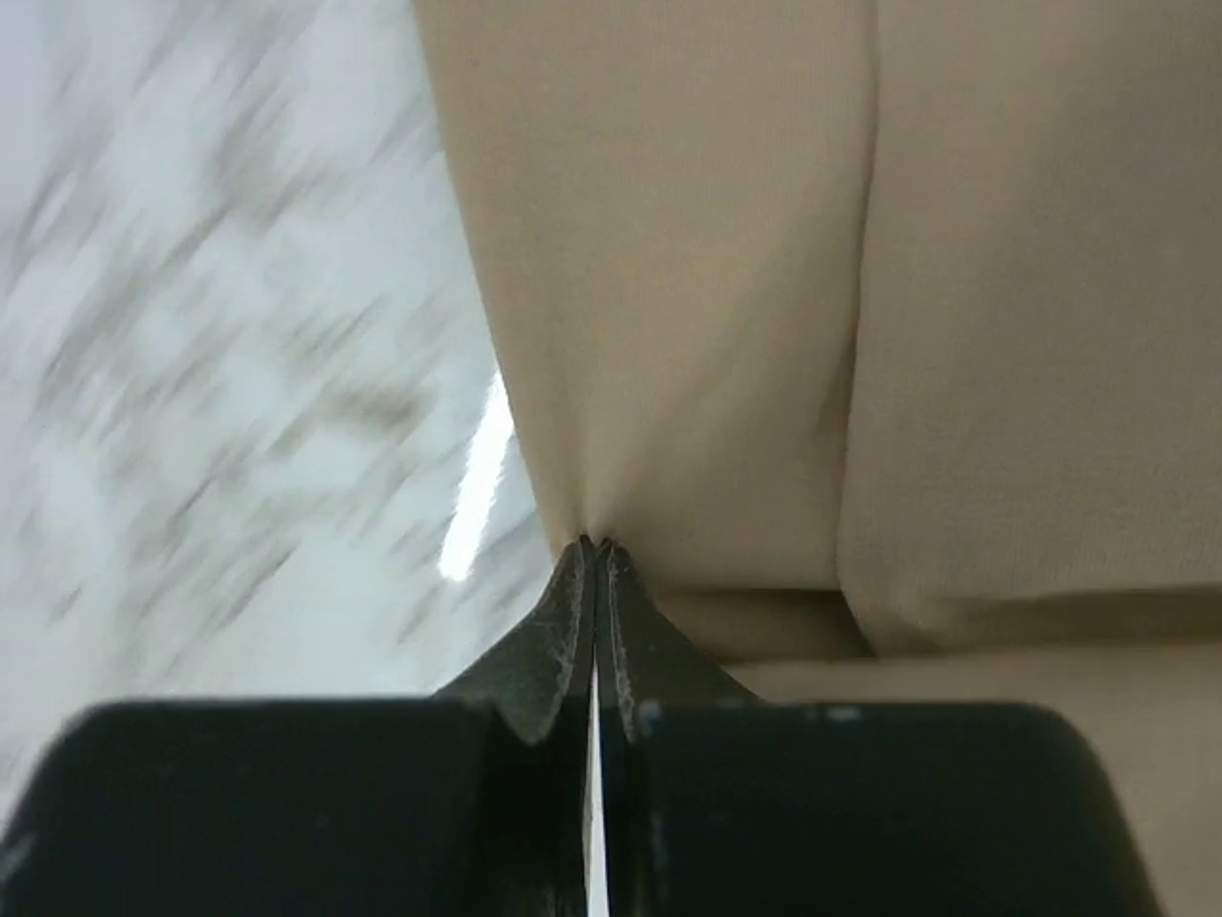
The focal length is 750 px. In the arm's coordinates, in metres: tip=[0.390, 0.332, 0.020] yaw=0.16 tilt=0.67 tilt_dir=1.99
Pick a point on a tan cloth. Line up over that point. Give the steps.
Tan cloth: at (850, 277)
Going straight down, the gripper lands at: (603, 555)
Gap right in the picture ≈ 0.045 m
Gap up in the picture ≈ 0.055 m
Picture right, in the arm's axes = (cos(yaw), sin(yaw)) = (cos(0.16), sin(0.16)) = (0.987, 0.159)
Picture up, in the arm's axes = (-sin(yaw), cos(yaw)) = (-0.159, 0.987)
Move = gap right × picture right + gap up × picture up = 0.045 × (0.987, 0.159) + 0.055 × (-0.159, 0.987) = (0.036, 0.061) m
New position = tip + move = (0.390, 0.332) + (0.036, 0.061) = (0.426, 0.393) m
Distance to move = √(0.036² + 0.061²) = 0.071 m
Lined up already (within 0.02 m)? 0.071 ≥ 0.02, so no
